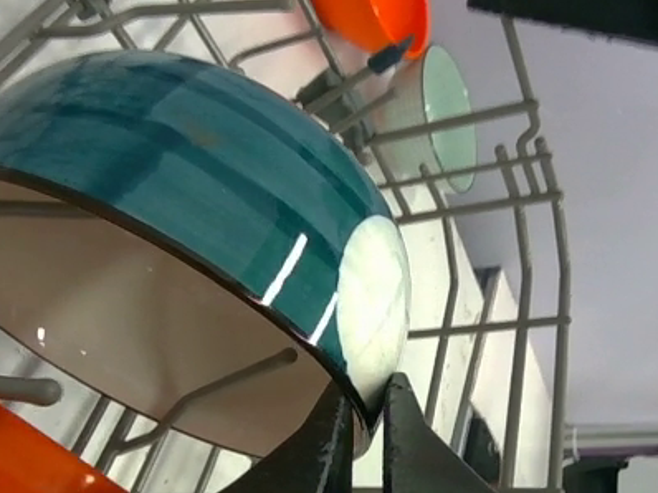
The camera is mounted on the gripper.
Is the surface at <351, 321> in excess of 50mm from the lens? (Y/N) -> Y
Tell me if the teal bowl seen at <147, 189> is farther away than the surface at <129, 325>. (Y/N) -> N
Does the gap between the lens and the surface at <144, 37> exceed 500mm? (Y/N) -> N
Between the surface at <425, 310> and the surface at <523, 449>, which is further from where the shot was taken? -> surface at <523, 449>
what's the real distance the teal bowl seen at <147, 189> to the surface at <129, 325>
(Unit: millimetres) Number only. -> 100
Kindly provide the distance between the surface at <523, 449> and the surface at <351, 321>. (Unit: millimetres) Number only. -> 653
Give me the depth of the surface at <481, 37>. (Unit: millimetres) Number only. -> 561
